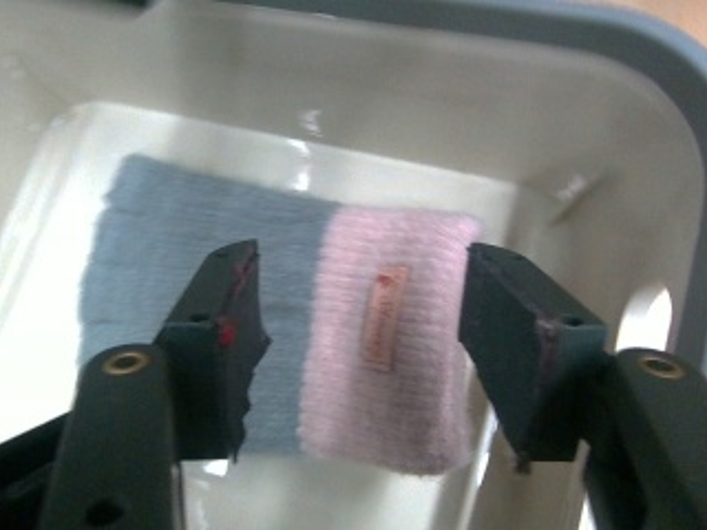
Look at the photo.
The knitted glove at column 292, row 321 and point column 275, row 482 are 2.6 in apart.
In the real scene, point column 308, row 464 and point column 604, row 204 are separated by 5.5 in, point to point.
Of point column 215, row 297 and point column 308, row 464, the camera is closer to point column 215, row 297.
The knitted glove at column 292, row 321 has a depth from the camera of 6.5 in.
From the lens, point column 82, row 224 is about 8.5 in away.
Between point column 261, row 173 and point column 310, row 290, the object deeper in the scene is point column 261, row 173.
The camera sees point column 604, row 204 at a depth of 6.4 in.
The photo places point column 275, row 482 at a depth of 7.1 in.
